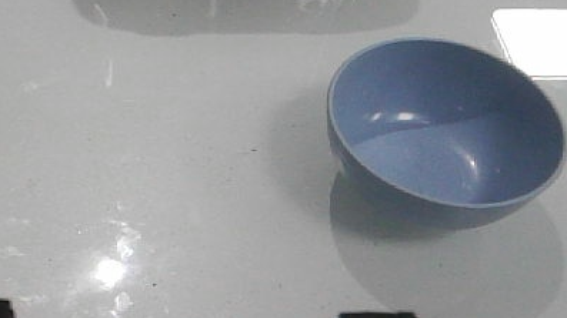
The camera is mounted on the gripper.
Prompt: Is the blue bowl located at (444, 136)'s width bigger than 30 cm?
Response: nope

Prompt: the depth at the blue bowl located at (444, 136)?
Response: 46.3 cm

